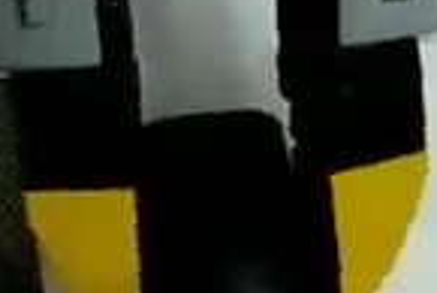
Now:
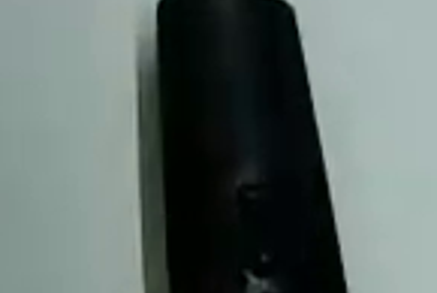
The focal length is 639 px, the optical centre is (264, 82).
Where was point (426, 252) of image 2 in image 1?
out of view
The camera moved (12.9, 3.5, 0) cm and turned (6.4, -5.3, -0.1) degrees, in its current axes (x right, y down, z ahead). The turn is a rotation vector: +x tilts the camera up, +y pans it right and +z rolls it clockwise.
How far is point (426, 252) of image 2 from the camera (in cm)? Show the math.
Same point in image 1: out of view, so can't triangulate
Depth ≈ 14.3 cm
